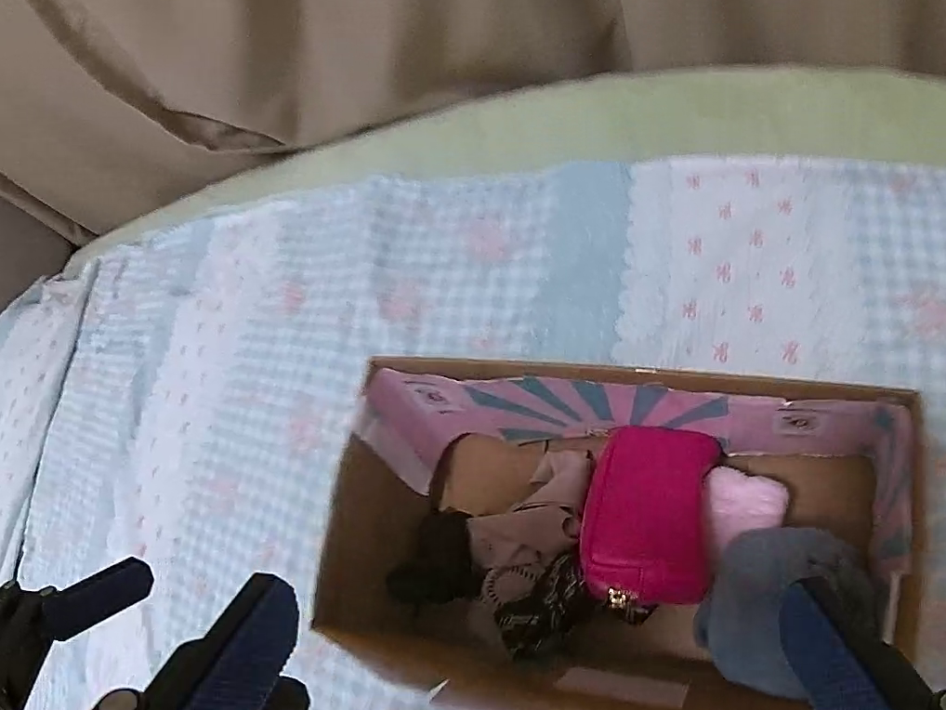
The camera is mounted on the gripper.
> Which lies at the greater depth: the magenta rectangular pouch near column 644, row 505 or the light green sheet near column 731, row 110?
The light green sheet.
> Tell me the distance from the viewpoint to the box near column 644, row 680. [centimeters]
27.9 cm.
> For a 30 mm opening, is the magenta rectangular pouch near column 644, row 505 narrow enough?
No.
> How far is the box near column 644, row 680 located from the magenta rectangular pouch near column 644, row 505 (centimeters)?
9.6 cm.
